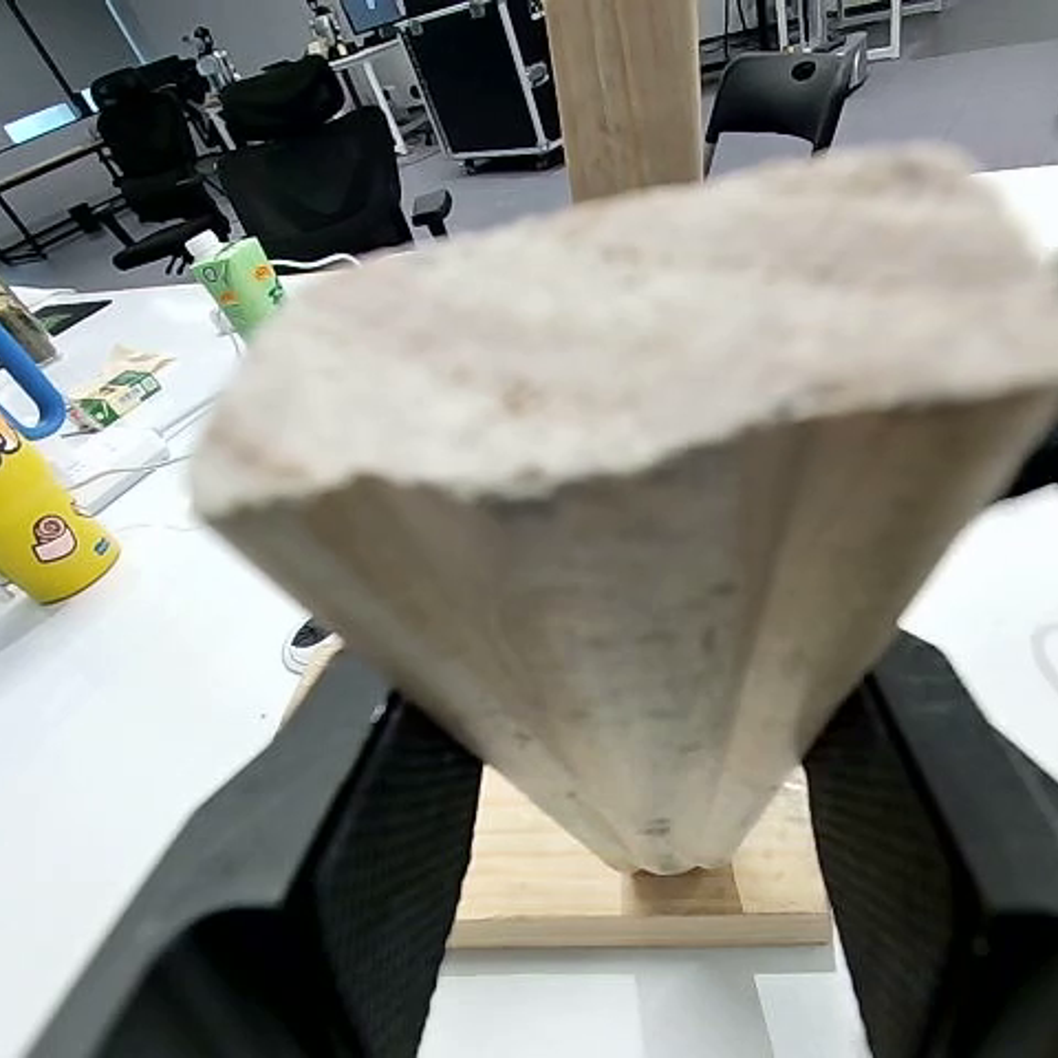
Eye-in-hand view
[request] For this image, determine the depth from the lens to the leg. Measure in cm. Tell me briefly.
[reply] Roughly 4.0 cm from the viewpoint.
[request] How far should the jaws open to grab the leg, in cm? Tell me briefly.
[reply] Close to 4.5 cm.
